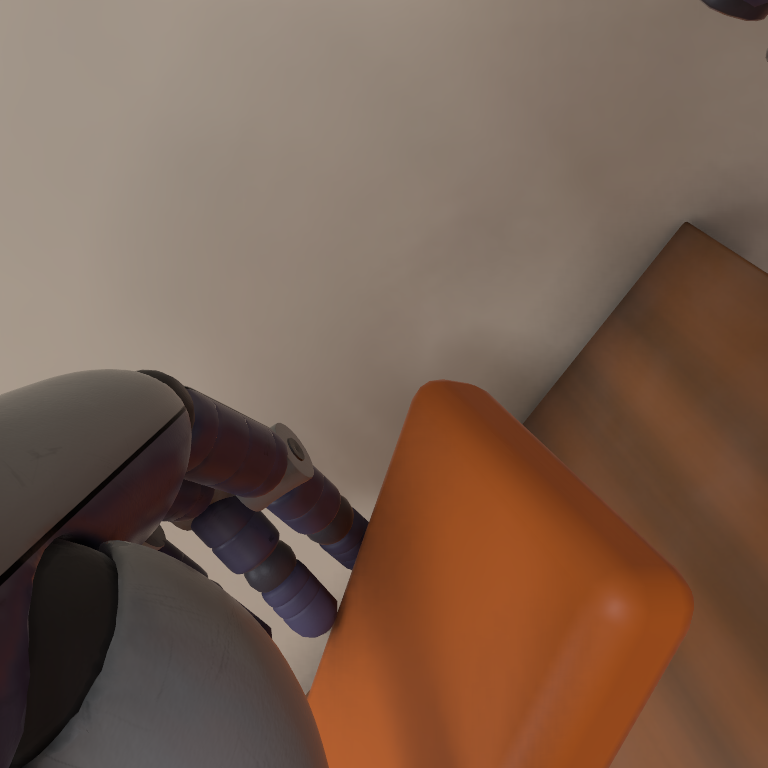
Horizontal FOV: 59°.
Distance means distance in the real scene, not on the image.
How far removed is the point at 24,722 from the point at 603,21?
0.26 metres

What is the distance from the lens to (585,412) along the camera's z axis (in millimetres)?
321

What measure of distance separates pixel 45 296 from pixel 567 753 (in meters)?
0.21

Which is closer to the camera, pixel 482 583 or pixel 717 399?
pixel 482 583

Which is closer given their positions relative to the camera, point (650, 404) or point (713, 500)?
point (713, 500)

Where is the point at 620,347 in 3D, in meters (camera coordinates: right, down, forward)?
(0.109, -0.017, 0.314)

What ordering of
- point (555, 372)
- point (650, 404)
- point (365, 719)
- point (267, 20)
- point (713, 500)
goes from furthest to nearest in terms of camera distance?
point (555, 372)
point (650, 404)
point (713, 500)
point (267, 20)
point (365, 719)

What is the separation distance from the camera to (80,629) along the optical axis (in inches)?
2.85

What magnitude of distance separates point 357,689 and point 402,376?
0.497 ft

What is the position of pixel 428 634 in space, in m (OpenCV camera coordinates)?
(0.010, 0.058, 0.158)

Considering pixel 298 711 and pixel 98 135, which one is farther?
pixel 98 135

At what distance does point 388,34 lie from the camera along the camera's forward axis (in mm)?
221

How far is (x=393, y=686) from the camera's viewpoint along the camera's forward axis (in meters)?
0.17

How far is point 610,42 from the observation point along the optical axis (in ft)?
0.80

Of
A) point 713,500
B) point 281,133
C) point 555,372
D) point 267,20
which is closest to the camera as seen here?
point 267,20

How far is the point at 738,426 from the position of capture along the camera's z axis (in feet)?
0.85

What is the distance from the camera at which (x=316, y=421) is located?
1.016ft

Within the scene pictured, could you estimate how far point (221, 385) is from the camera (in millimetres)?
282

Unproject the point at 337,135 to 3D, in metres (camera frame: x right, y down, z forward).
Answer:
(-0.016, -0.086, 0.235)

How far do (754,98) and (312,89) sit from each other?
18.3cm

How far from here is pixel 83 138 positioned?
21.2 centimetres

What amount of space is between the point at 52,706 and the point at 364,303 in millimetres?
221

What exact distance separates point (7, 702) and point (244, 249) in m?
0.20
